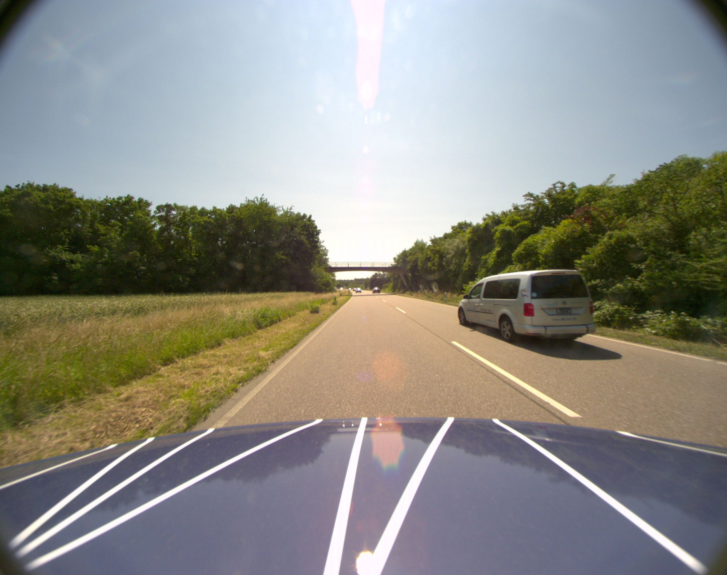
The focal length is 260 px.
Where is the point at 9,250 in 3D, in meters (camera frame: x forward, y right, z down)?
(35.00, -48.73, -5.39)

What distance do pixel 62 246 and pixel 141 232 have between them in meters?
8.77

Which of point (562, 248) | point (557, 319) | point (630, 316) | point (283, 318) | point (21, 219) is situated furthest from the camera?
point (21, 219)

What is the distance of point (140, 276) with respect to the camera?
127 ft

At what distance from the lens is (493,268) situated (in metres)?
21.8

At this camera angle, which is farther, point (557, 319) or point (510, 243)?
point (510, 243)

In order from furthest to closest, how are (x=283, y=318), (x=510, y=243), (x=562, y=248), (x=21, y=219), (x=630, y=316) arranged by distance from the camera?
(x=21, y=219)
(x=510, y=243)
(x=562, y=248)
(x=283, y=318)
(x=630, y=316)

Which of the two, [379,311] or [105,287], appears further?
[105,287]

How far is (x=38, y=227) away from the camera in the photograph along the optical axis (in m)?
34.0

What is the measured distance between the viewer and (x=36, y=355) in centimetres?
440

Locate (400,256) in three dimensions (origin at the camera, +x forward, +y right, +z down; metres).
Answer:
(61.30, 8.59, -8.18)

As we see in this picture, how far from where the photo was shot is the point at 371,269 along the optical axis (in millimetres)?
54795

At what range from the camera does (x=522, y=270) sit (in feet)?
55.2

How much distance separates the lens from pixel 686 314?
3.95 meters

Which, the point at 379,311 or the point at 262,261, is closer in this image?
the point at 379,311

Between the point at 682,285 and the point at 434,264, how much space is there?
3492 cm

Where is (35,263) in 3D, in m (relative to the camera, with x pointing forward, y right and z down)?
(33.75, -43.52, -3.49)

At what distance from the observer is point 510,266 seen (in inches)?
836

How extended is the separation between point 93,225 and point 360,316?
4988cm

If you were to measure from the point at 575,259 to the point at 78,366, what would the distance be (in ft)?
59.9

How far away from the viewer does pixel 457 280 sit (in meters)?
28.5

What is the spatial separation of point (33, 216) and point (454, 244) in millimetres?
54394

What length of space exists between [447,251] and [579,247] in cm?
1893
